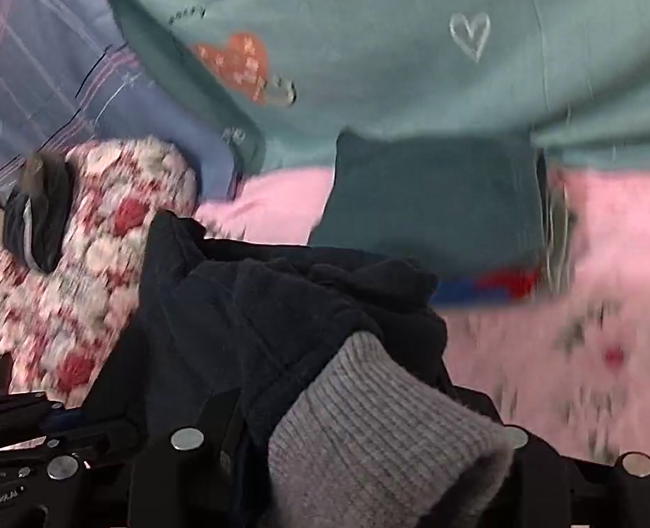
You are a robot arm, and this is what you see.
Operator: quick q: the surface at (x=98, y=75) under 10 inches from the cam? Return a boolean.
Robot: false
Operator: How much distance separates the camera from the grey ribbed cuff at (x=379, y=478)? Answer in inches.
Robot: 2.7 inches
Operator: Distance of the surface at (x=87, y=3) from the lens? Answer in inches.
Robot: 18.3 inches
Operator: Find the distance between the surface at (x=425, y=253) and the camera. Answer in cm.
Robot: 35.3 centimeters
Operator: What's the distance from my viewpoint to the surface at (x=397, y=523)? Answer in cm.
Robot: 6.5 centimeters
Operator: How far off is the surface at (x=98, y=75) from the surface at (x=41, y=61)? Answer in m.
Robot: 0.200 meters
